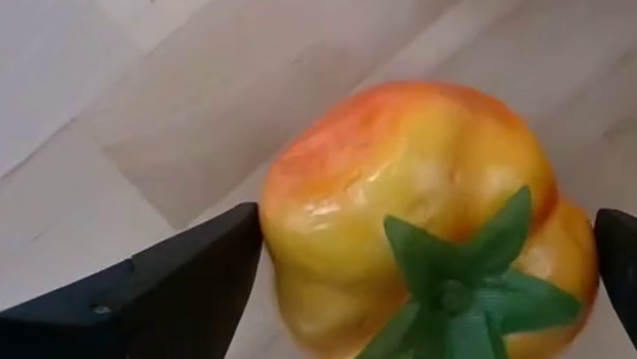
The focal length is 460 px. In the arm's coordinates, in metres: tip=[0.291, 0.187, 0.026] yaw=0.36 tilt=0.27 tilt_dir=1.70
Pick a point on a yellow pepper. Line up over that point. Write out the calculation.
Yellow pepper: at (418, 159)
Spot straight below the gripper: (416, 230)
Gap right in the image: about -0.003 m
Gap up in the image: about 0.019 m
Image right, in the arm's axes = (cos(yaw), sin(yaw)) = (cos(0.36), sin(0.36)) = (0.936, 0.352)
Image up, in the arm's axes = (-sin(yaw), cos(yaw)) = (-0.352, 0.936)
Move = gap right * image right + gap up * image up = -0.003 * (0.936, 0.352) + 0.019 * (-0.352, 0.936) = (-0.009, 0.017) m
Target = tip + move = (0.291, 0.187) + (-0.009, 0.017) = (0.282, 0.204) m
Length of the move = sqrt((-0.009)^2 + 0.017^2) = 0.019 m
Lined up to begin with (within 0.02 m)? 0.019 < 0.02, so yes
